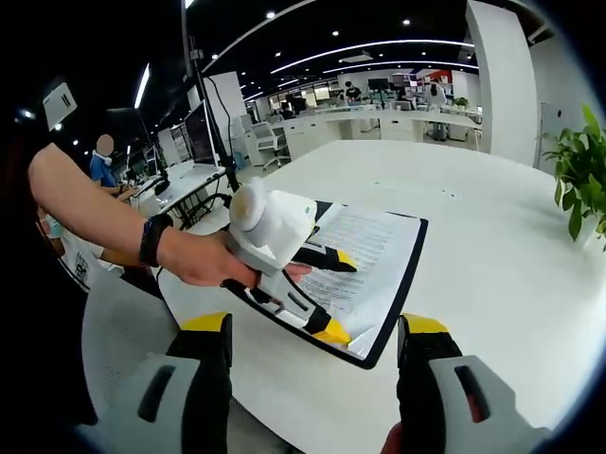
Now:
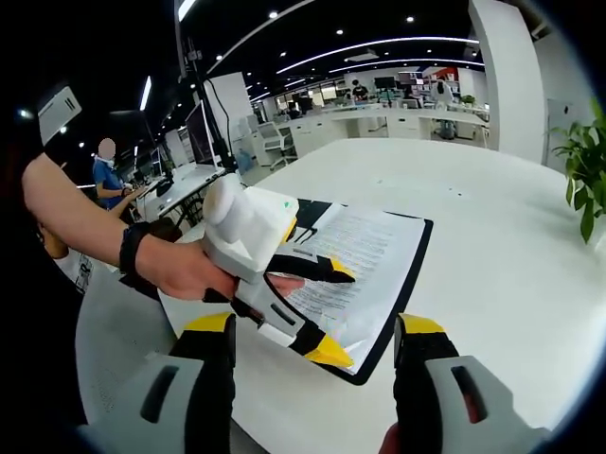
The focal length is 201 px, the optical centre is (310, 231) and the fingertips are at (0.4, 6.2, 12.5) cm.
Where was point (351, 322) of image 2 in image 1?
[358, 311]
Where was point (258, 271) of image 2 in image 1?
[279, 268]
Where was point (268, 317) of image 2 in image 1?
[285, 304]
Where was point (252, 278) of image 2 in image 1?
[273, 273]
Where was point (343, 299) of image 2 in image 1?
[349, 290]
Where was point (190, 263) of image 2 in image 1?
[213, 257]
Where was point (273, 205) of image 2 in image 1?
[296, 211]
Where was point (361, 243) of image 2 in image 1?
[362, 240]
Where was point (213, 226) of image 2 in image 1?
[243, 231]
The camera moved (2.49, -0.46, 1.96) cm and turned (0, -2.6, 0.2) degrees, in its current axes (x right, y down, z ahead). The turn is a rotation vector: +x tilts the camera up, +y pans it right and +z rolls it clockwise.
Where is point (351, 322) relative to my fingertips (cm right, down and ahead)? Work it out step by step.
In image 1: (358, 311)
Lens distortion: small
Without the rotation = (358, 311) rotated by (0, 2.6, -0.2) degrees = (368, 312)
Parallax in x = 368 - 351 = 17 px
Pixels from centre = 368 - 310 = 58 px
Depth = (focal length × move right - pixels from centre × move ahead) / parallax = (201 × 2.49 - 58 × 1.96) / 17 = (500.49 - 113.68) / 17 = 386.81 / 17 = 22.8 cm
Right of the camera ≈ 5.0 cm
Down from the camera ≈ 11.2 cm
Offset = (right, down, depth) - fingertips = (5.0, 11.2, 22.8) - (0.4, 6.2, 12.5) = (4.6, 5.0, 10.3) cm
Is that point where the fingertips would close? no
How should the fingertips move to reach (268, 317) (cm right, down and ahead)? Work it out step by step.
In image 1: (285, 304)
Lens distortion: too large to triangulate
Depth by eye ≈ 15.5 cm
Right of the camera ≈ -3.5 cm
Down from the camera ≈ 7.2 cm
Offset = (right, down, depth) - fingertips = (-3.5, 7.2, 15.5) - (0.4, 6.2, 12.5) = (-3.9, 1.0, 3.0) cm
Is that point where the fingertips would close? no
